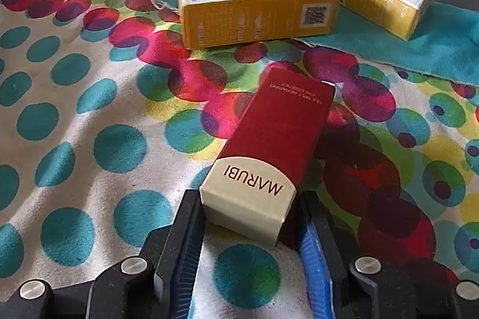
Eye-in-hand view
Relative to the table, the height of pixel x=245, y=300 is 0.0 cm.
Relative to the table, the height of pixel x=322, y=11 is 2.0 cm.
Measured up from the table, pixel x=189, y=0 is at 3.2 cm.
